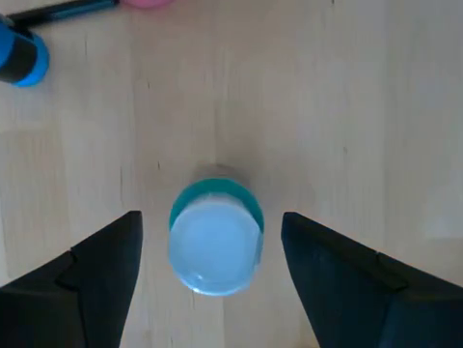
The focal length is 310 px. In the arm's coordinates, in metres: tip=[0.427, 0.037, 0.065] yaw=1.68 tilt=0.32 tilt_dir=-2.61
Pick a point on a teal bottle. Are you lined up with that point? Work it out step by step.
Teal bottle: at (215, 237)
Going straight down, the gripper lands at: (216, 224)
Offset right in the image ~ 0.000 m
Offset up in the image ~ 0.002 m
Image right, in the arm's axes = (cos(yaw), sin(yaw)) = (cos(1.68), sin(1.68)) = (-0.109, 0.994)
Image up, in the arm's axes = (-sin(yaw), cos(yaw)) = (-0.994, -0.109)
Move = offset right * image right + offset up * image up = 0.000 * (-0.109, 0.994) + 0.002 * (-0.994, -0.109) = (-0.002, 0.000) m
Target = tip + move = (0.427, 0.037) + (-0.002, 0.000) = (0.425, 0.037) m
Distance to move = sqrt((-0.002)**2 + 0.000**2) = 0.002 m
Lined up (within 0.02 m)? 0.002 < 0.02, so yes
